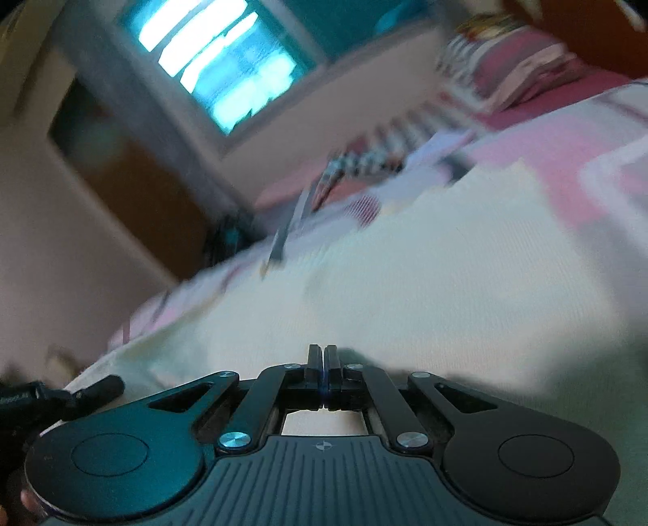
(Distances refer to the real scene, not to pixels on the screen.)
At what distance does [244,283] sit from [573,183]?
0.34 metres

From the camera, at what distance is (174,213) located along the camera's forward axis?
2083mm

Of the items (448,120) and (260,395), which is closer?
(260,395)

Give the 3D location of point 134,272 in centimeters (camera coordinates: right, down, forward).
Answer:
(-169.9, -6.3, 232.8)

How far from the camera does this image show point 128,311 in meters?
2.17

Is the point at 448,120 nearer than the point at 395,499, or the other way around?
the point at 395,499

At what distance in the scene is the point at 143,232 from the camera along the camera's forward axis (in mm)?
2246

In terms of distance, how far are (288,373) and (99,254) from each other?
108.07 inches

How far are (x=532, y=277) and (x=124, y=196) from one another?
8.717 feet

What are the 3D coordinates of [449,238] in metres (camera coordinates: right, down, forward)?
(0.086, -0.028, 0.195)

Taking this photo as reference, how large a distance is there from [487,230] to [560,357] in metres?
0.10

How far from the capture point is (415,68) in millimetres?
1360

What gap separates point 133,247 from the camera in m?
2.35

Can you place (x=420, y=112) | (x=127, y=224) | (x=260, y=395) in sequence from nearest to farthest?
(x=260, y=395) < (x=420, y=112) < (x=127, y=224)

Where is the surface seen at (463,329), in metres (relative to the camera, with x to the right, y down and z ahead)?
(0.072, 0.026, 0.143)

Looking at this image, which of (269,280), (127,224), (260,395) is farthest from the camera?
(127,224)

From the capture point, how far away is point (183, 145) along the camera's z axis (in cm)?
170.8

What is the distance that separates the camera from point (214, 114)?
1.77 meters

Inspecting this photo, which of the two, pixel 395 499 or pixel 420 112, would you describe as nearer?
pixel 395 499

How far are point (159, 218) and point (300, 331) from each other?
7.773ft

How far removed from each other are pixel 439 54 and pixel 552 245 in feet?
5.37

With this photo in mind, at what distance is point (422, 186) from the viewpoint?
273mm

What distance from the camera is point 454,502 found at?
0.04 m
